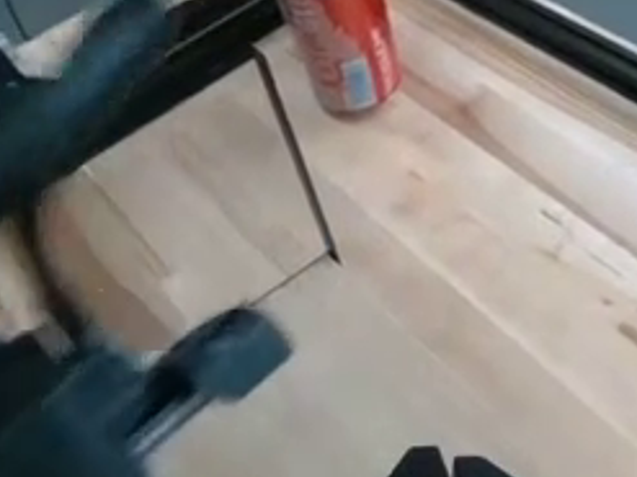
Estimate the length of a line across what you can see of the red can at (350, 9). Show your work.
Actual size ≈ 6.2 cm
Edges: (292, 24), (385, 1)
Size in the image = √((385 - 292)² + (24 - 1)²) = 96 px
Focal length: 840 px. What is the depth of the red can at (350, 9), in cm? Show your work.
Depth = focal length · actual size / size in the image = 840 · 6.2 / 96 = 54.2 cm
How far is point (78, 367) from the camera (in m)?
0.17
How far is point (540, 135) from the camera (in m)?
0.55
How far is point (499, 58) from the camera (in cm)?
60.7
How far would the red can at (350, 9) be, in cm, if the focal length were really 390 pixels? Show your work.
Depth = focal length · actual size / size in the image = 390 · 6.2 / 96 = 25.2 cm
